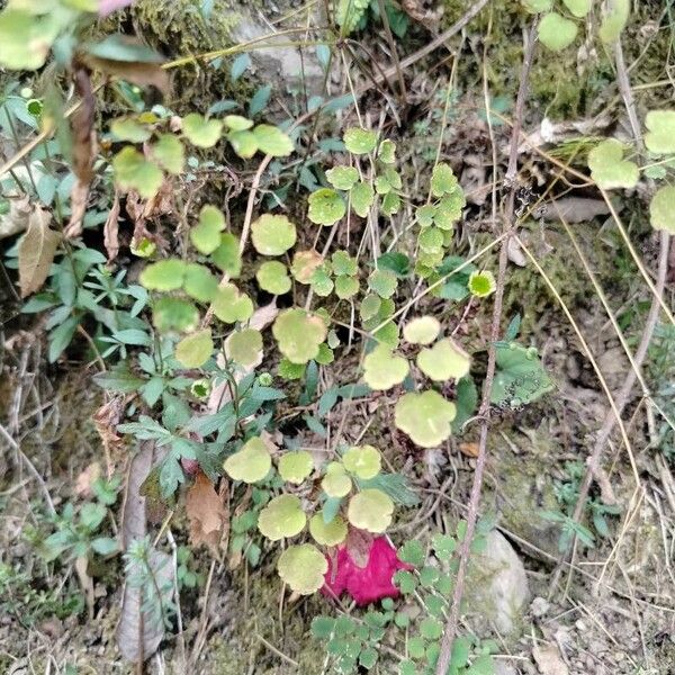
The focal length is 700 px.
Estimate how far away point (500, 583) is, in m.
0.396
